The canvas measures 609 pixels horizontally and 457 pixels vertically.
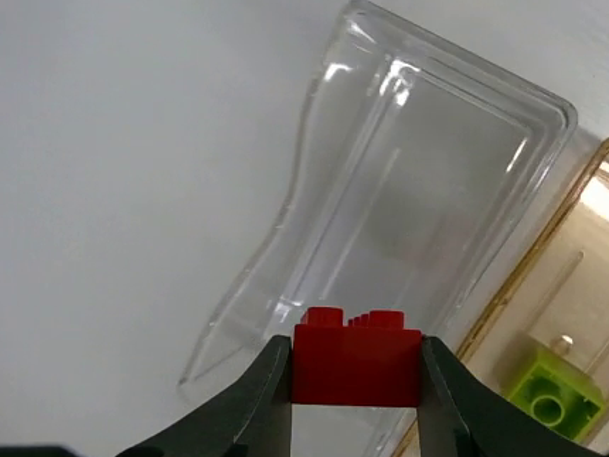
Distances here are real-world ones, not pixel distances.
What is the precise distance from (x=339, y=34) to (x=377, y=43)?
0.057 ft

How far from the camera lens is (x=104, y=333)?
1.014 feet

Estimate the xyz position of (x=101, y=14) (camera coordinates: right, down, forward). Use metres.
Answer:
(-0.096, -0.102, 0.285)

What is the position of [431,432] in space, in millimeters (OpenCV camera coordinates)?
(28, 45, 117)

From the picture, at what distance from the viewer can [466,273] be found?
23.5 centimetres

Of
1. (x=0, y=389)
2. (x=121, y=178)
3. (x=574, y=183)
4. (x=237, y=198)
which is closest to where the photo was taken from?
(x=574, y=183)

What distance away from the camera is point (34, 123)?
0.307 meters

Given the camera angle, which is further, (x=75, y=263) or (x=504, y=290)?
(x=75, y=263)

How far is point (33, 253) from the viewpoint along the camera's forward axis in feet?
1.047

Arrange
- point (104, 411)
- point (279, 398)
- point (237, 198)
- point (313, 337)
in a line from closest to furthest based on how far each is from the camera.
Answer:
point (279, 398) → point (313, 337) → point (237, 198) → point (104, 411)

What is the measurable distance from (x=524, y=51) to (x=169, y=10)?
16.1 centimetres

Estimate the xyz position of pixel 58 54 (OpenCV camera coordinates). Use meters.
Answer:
(-0.121, -0.086, 0.297)

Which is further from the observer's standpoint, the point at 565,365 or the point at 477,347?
the point at 477,347

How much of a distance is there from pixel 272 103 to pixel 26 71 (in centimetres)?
13.7

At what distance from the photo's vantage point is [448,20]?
226 millimetres

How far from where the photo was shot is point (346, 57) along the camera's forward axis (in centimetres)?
24.4

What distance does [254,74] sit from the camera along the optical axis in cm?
26.0

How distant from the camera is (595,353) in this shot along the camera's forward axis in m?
0.219

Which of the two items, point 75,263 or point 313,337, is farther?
point 75,263

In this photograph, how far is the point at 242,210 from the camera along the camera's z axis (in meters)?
0.270

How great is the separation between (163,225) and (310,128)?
0.300 feet

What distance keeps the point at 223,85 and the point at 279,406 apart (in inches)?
7.40

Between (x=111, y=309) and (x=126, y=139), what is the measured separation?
9.0cm
